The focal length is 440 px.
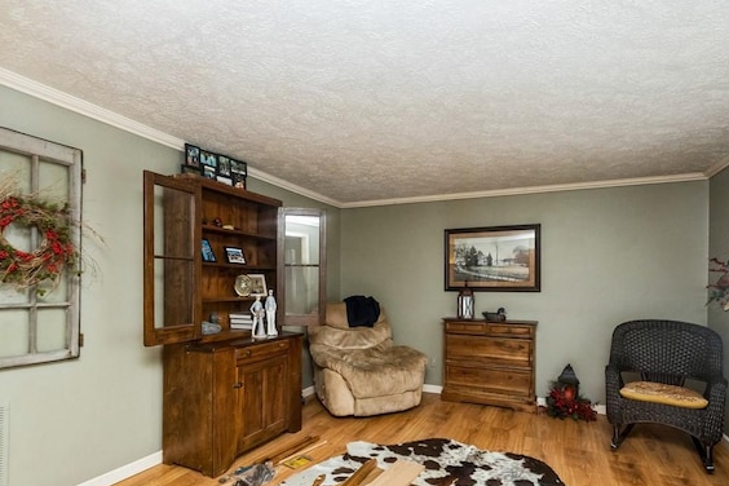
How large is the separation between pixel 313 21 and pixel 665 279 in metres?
4.43

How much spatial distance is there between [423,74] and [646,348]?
3.41 m

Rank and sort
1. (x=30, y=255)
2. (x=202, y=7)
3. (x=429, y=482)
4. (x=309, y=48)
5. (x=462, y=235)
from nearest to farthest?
1. (x=202, y=7)
2. (x=309, y=48)
3. (x=30, y=255)
4. (x=429, y=482)
5. (x=462, y=235)

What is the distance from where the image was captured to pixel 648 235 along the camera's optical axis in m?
4.55

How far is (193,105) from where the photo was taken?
267 centimetres

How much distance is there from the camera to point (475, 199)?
5.35 m

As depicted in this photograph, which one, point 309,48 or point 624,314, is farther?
point 624,314

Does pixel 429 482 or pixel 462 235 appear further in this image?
pixel 462 235

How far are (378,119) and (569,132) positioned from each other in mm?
1406

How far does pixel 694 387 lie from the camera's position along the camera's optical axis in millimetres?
4219

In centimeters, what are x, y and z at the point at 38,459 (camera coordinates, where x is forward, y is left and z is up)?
(249, 185, -122)

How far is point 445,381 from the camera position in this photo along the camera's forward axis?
498 centimetres

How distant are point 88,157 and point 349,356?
3045 millimetres

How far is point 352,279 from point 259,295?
7.43ft

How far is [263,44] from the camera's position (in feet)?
6.41

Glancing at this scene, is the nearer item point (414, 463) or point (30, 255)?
point (30, 255)

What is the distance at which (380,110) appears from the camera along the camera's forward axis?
108 inches

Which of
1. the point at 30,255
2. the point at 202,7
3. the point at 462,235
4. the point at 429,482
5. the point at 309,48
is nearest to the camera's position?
the point at 202,7

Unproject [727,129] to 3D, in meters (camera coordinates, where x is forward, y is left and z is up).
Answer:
(3.05, -2.53, 0.79)

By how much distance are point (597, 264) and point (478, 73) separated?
3.37 m

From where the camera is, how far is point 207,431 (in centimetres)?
305

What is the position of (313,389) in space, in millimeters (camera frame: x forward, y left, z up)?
(5224, 606, -1737)

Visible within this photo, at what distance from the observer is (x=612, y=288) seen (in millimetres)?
4676
